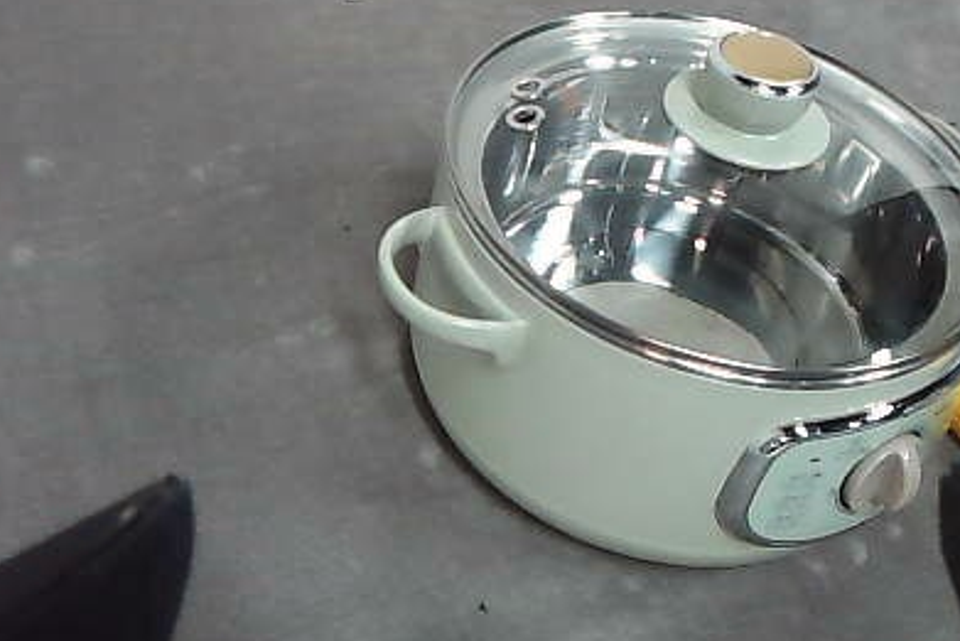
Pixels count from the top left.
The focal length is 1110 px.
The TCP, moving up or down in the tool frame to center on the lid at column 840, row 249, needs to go 10.7 cm down.
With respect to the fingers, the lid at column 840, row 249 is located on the right.
